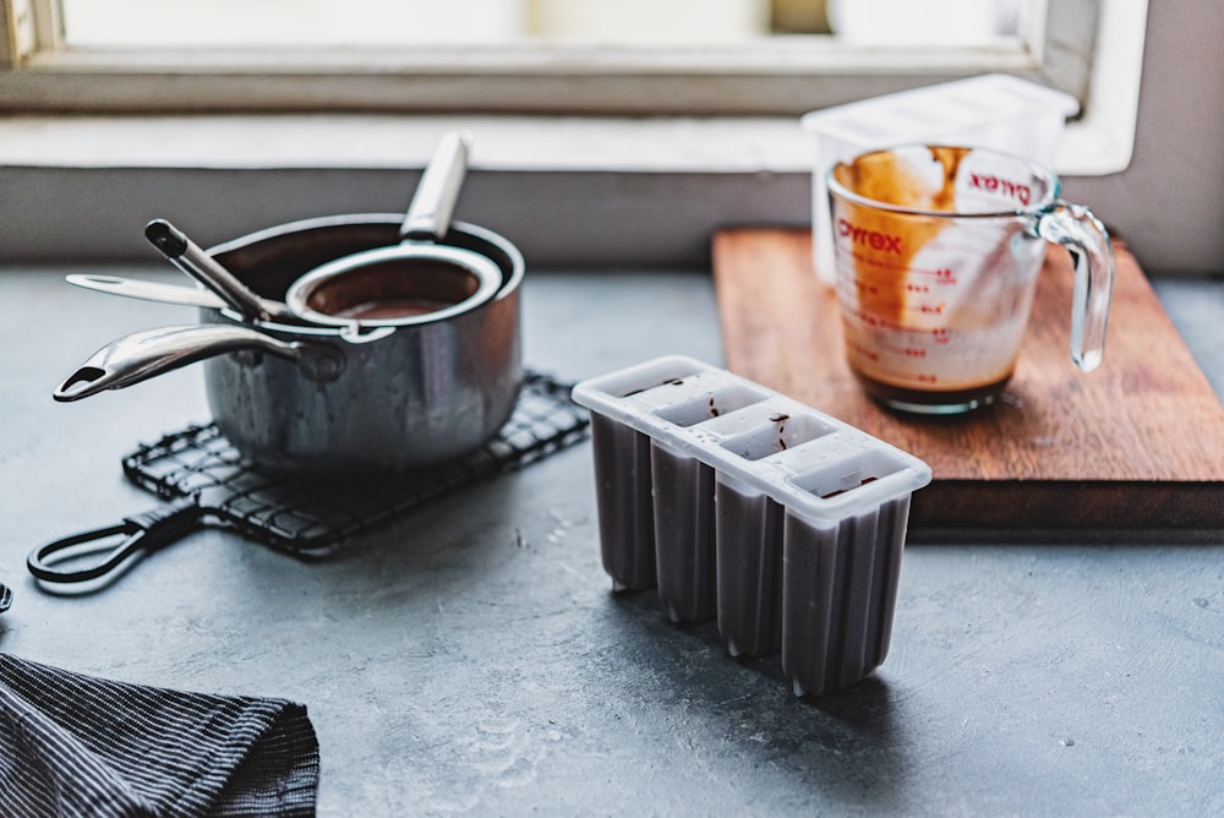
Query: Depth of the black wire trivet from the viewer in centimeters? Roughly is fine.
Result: I'd say 103 centimetres.
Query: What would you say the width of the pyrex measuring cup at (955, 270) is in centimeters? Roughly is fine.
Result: Close to 14 centimetres.
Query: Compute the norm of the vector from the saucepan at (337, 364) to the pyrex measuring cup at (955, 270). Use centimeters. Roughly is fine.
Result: ~31 centimetres
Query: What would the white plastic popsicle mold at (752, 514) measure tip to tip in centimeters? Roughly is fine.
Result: I'd guess 17 centimetres.
